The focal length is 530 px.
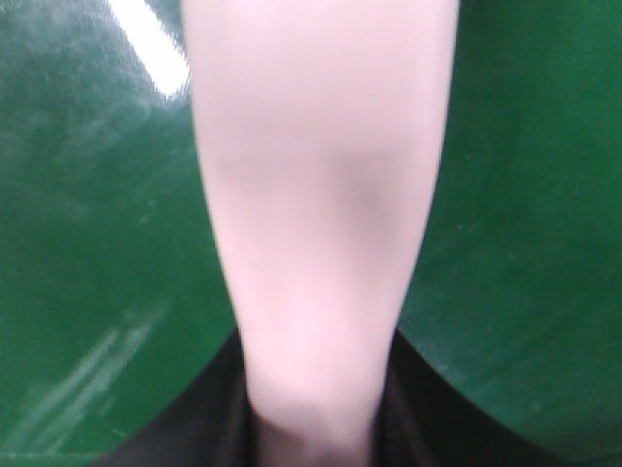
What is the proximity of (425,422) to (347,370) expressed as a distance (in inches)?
0.66

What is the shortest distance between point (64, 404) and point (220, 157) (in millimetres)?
173

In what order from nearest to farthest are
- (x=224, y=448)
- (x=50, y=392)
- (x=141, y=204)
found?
(x=224, y=448) → (x=141, y=204) → (x=50, y=392)

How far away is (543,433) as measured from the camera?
0.22 m

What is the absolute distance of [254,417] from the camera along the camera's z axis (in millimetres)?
94

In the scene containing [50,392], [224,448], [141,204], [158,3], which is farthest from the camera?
[50,392]

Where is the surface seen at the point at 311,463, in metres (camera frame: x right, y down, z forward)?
(0.000, 0.039, 0.090)

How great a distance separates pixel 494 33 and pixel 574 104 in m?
0.04

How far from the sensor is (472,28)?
0.555ft

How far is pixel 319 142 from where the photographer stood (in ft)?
0.25

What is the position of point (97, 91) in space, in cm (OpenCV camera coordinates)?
(-7.0, -4.7, 17.4)

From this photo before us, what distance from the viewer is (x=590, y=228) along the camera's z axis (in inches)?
7.49

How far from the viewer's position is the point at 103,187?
0.604ft

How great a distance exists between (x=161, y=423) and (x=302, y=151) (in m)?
0.04

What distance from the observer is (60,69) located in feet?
0.56

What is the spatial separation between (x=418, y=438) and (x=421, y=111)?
4.7 centimetres

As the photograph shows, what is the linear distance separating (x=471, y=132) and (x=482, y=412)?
123 mm

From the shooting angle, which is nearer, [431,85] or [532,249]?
[431,85]

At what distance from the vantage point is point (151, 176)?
0.18m

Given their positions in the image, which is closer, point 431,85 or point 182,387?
point 431,85

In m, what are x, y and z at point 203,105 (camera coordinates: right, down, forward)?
(-0.016, -0.020, 0.080)

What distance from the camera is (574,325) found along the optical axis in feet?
0.66

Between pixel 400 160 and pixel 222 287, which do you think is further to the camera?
pixel 222 287
